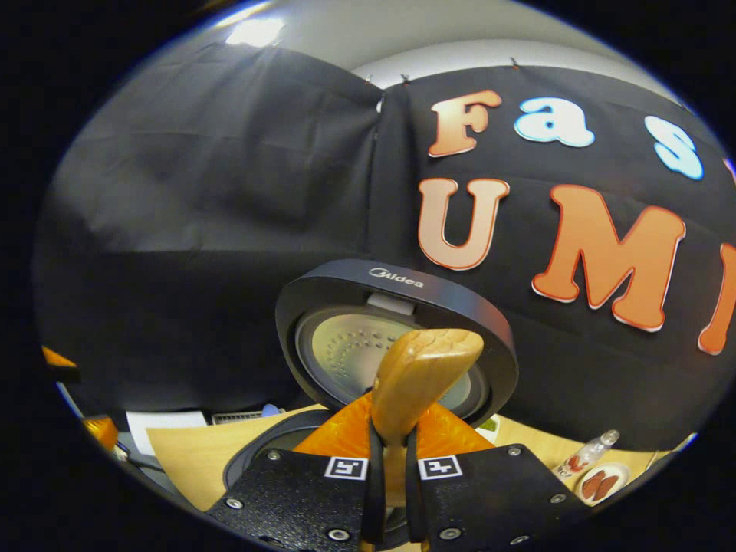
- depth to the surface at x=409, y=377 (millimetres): 75
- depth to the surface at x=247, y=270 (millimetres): 757
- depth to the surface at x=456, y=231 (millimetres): 628
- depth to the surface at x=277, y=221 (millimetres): 803
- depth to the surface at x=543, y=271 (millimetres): 456
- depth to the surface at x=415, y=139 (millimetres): 724
